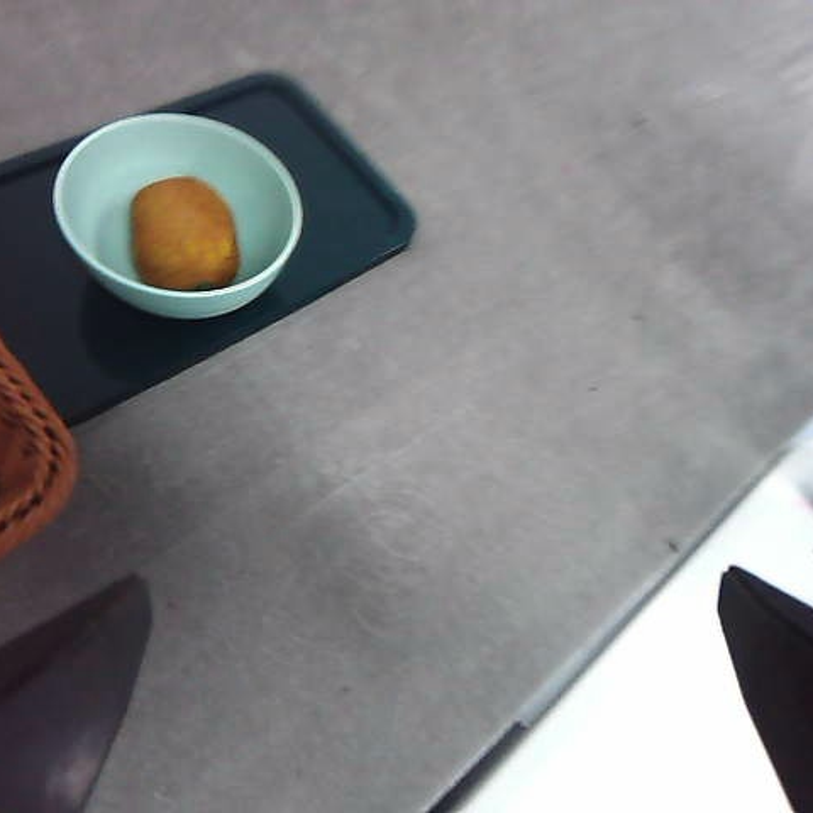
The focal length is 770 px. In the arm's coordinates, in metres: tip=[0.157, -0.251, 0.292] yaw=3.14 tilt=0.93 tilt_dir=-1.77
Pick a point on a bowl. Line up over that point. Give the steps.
Bowl: pixel (138, 151)
Spot straight below the gripper: (290, 779)
Gap right in the image ≈ -0.118 m
Gap up in the image ≈ 0.306 m
Image right, in the arm's axes = (cos(yaw), sin(yaw)) = (cos(3.14), sin(3.14)) = (-1.000, 0.002)
Image up, in the arm's axes = (-sin(yaw), cos(yaw)) = (-0.002, -1.000)
Move = gap right × image right + gap up × image up = -0.118 × (-1.000, 0.002) + 0.306 × (-0.002, -1.000) = (0.117, -0.306) m
New position = tip + move = (0.157, -0.251) + (0.117, -0.306) = (0.274, -0.557) m
Length of the move = √(0.117² + (-0.306)²) = 0.328 m
Already lined up (within 0.02 m)? 0.328 ≥ 0.02, so no
